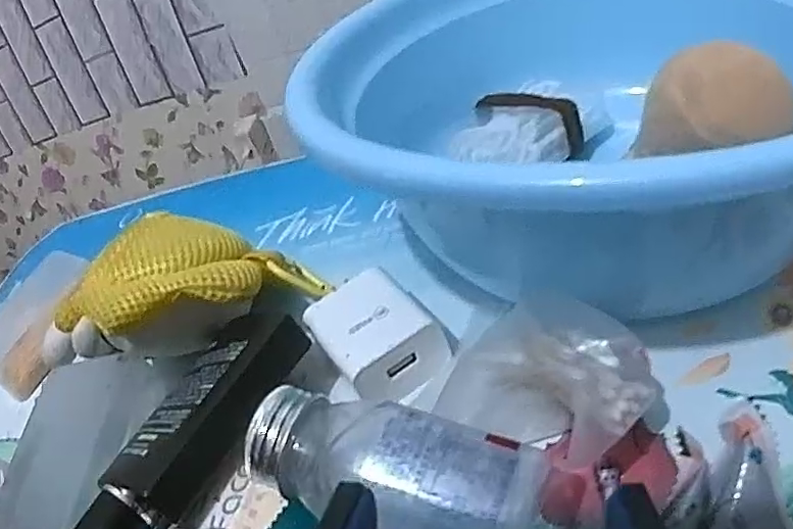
Of the white charger @ 376,333 and the blue plastic basin @ 653,237, the narrower object in reality is the white charger.
To reach the horizontal middle of the picture, the tan plush toy @ 722,94 must slide left.
Which way the white charger @ 376,333 moves to reach the blue plastic basin @ 653,237, left or right in the image: right.
Compared with the tan plush toy @ 722,94, the white charger @ 376,333 is, in distance from the camera, farther.
